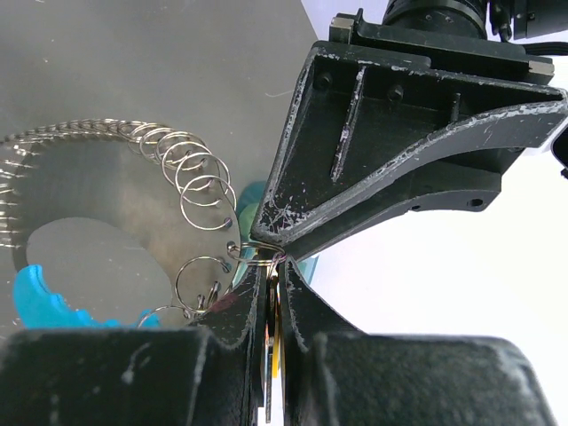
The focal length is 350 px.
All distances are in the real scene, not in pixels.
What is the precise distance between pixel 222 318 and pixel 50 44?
1.218 feet

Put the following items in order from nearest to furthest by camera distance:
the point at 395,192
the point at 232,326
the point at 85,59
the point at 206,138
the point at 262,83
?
1. the point at 232,326
2. the point at 395,192
3. the point at 85,59
4. the point at 206,138
5. the point at 262,83

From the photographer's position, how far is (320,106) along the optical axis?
148 mm

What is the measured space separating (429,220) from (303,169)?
0.686 m

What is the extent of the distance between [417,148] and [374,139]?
18 mm

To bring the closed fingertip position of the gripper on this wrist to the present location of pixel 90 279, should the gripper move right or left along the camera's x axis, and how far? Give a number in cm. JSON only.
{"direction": "left", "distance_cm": 21.8}

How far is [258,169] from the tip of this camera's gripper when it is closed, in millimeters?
522

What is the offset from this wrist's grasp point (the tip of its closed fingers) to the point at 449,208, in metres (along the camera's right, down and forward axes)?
(0.089, -0.024, 0.028)

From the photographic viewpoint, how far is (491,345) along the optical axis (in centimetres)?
3.5

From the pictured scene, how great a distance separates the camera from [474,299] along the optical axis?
66.7cm

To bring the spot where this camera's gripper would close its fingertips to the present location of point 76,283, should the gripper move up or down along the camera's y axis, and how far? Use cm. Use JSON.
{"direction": "down", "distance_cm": 5.5}

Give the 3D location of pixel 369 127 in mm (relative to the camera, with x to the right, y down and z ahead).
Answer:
(35, -36, 142)

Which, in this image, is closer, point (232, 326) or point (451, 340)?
point (451, 340)

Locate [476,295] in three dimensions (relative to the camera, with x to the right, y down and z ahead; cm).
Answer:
(37.3, 15.3, 66.8)

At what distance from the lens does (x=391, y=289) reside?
73.6 centimetres

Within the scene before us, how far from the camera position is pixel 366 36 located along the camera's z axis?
5.69 inches

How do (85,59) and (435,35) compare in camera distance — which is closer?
(435,35)

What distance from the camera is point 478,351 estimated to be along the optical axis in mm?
34

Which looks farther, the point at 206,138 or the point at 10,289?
the point at 206,138

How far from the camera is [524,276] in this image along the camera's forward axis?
25.40 inches

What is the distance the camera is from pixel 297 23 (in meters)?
0.706

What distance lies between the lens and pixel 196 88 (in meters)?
0.496

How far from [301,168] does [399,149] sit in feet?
0.130

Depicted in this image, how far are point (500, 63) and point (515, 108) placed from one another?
25mm

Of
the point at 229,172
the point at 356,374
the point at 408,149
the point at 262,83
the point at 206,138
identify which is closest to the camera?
the point at 356,374

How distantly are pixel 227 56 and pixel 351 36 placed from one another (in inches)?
17.67

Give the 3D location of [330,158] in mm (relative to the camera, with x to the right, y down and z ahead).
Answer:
(19, -23, 138)
